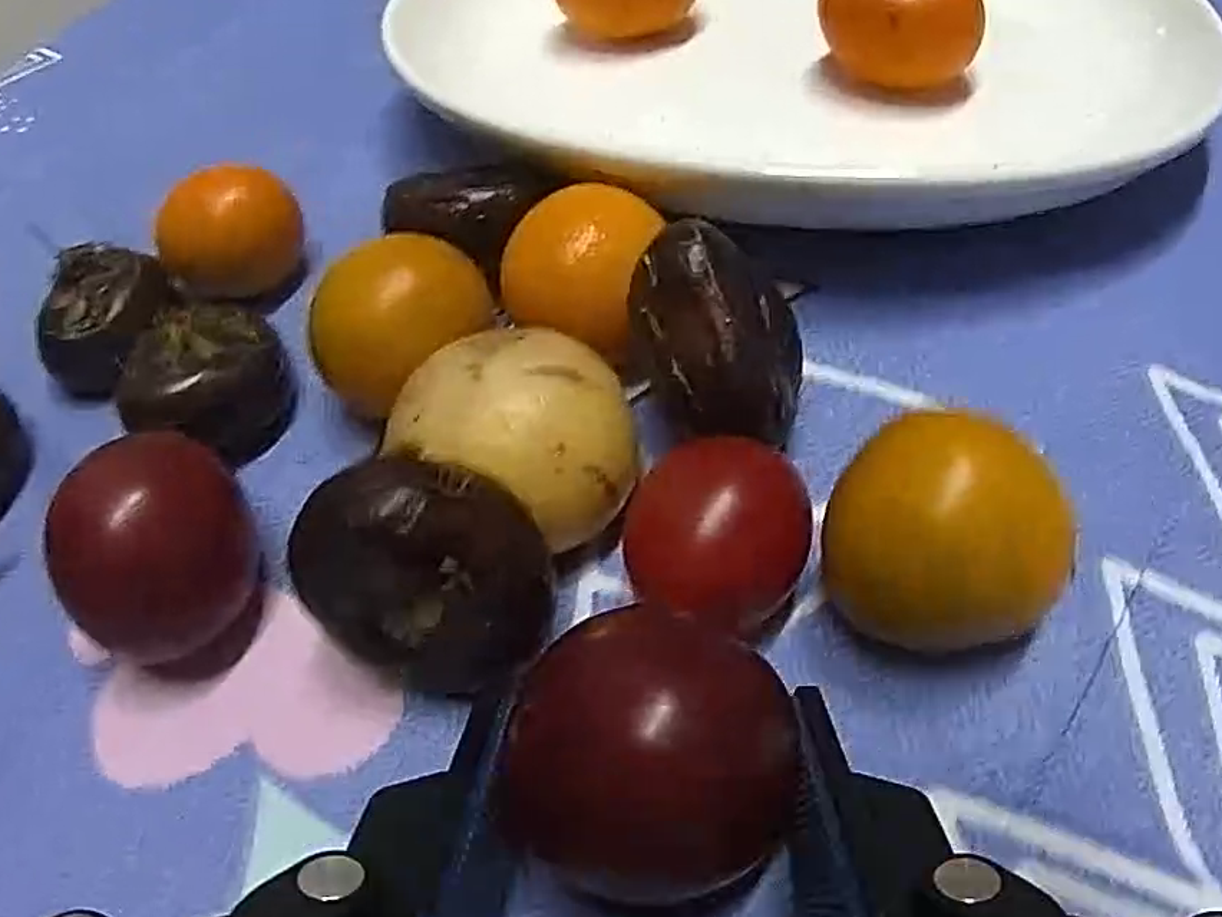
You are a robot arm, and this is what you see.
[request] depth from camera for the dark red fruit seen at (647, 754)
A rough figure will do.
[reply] approx. 4 in
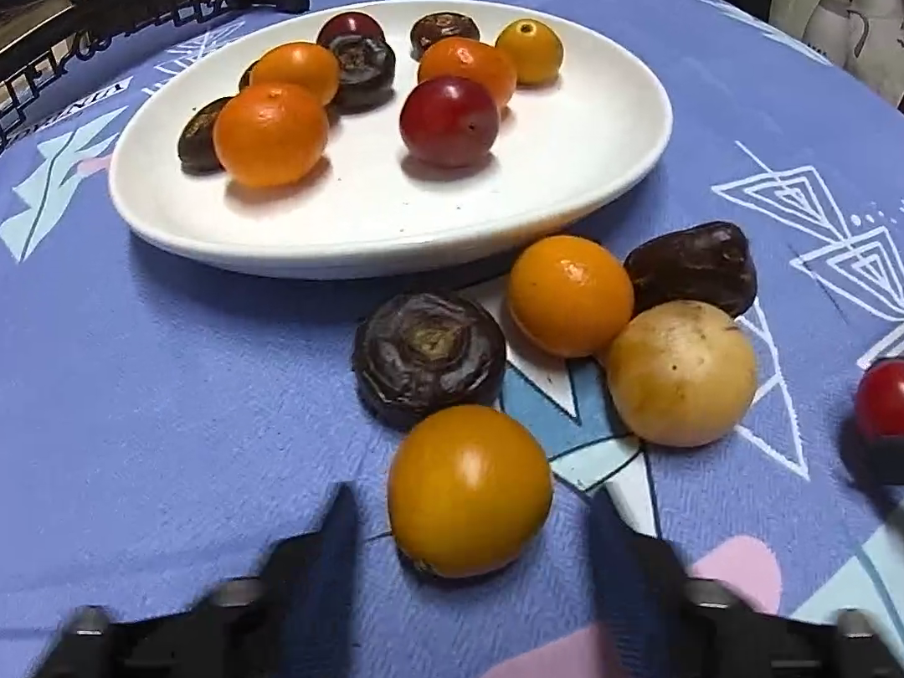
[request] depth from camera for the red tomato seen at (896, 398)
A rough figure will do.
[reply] approx. 4 in
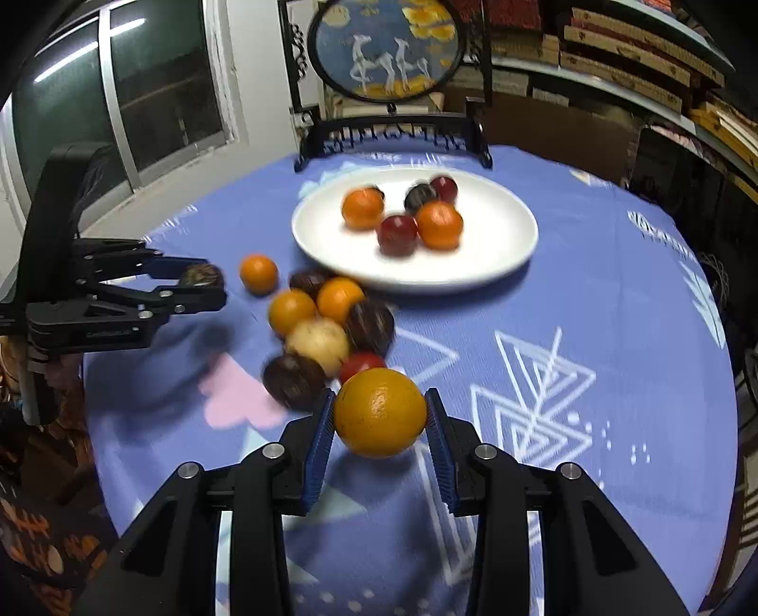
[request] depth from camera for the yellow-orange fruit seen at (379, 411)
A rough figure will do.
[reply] approx. 4 in
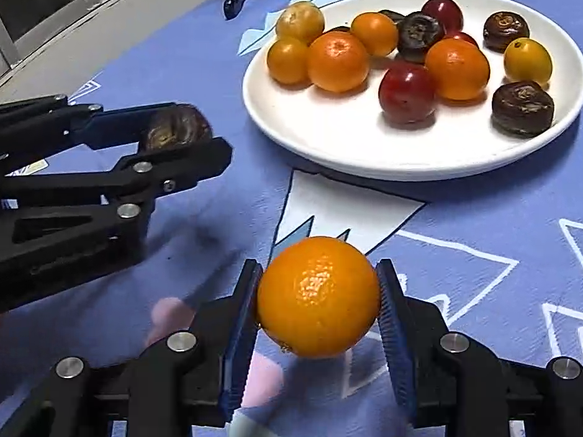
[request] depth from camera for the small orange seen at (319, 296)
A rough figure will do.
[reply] approx. 4 in
